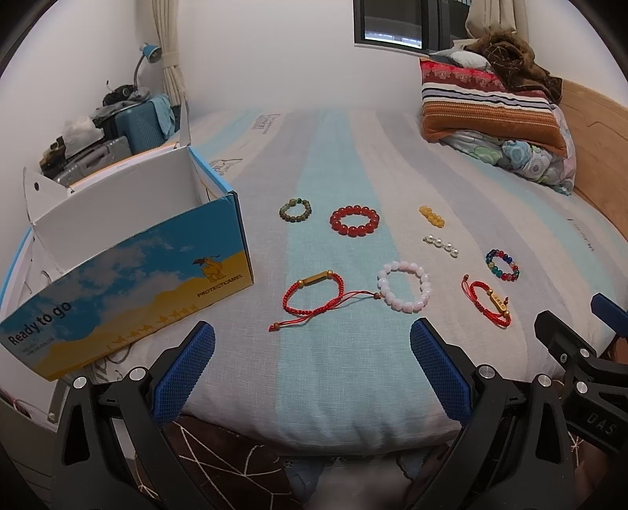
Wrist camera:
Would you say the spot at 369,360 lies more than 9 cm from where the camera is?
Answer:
Yes
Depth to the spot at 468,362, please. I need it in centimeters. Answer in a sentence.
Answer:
Measured from the camera, the spot at 468,362 is 6.8 cm away.
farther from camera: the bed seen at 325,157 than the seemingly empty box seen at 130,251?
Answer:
Yes
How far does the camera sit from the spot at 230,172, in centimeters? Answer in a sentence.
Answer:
The spot at 230,172 is at a depth of 54.7 cm.
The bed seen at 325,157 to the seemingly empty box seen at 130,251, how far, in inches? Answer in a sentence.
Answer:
Between the bed seen at 325,157 and the seemingly empty box seen at 130,251, the distance is 22.0 in.
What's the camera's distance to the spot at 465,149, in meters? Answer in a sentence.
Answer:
From the viewpoint of this photo, the spot at 465,149 is 0.779 m away.
